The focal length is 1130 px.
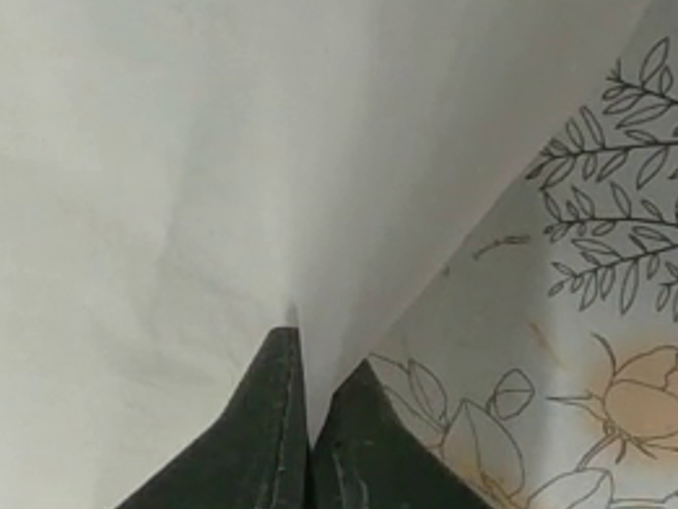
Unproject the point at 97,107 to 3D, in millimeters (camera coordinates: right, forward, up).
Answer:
(-38, 177, 23)

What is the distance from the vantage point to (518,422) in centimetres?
18.0

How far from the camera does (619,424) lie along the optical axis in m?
0.17

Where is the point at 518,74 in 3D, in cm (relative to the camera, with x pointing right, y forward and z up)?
(2.2, 13.7, 2.2)

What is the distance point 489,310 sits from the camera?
175 mm

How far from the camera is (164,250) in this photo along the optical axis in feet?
0.60

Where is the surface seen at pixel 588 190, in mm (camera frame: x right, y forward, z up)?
(35, 157, 9)

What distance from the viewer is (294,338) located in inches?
5.33

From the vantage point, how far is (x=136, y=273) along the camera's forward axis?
18.9 cm

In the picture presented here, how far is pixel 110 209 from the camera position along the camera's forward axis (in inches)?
7.30

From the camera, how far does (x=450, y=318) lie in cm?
18.0

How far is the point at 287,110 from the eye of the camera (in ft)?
0.51

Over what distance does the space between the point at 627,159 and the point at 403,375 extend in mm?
58

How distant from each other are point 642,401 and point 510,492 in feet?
0.11
